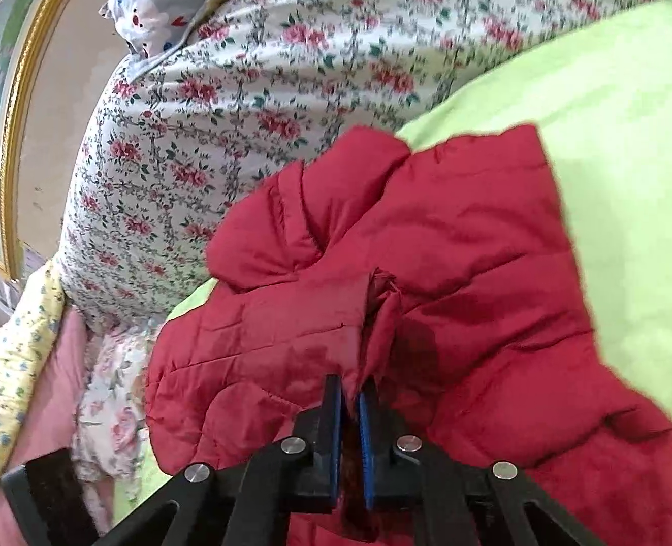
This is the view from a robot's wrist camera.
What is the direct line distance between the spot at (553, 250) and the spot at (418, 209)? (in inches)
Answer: about 2.8 inches
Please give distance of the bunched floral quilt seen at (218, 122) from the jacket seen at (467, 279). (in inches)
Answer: about 13.6 inches
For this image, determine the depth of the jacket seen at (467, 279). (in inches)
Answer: about 5.3 inches
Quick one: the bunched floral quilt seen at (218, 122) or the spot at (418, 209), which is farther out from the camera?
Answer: the bunched floral quilt seen at (218, 122)
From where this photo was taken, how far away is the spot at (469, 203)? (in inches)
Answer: about 5.5 inches
